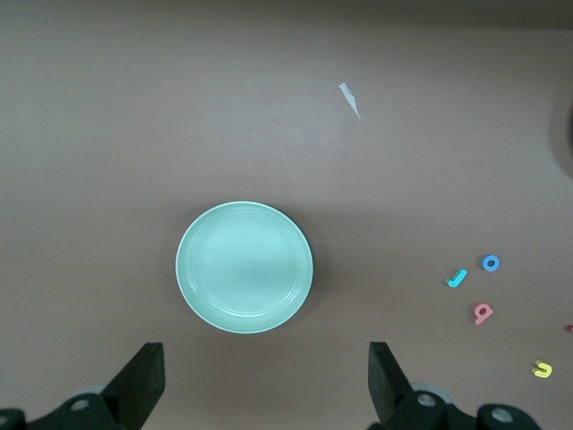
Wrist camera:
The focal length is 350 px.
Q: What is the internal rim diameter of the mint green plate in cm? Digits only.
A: 18.6
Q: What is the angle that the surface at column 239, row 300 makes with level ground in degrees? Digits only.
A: 1
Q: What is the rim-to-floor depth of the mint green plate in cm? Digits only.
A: 2.0
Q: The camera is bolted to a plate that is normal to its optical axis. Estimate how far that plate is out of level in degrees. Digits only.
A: 8
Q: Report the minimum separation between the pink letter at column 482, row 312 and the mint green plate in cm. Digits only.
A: 25.8
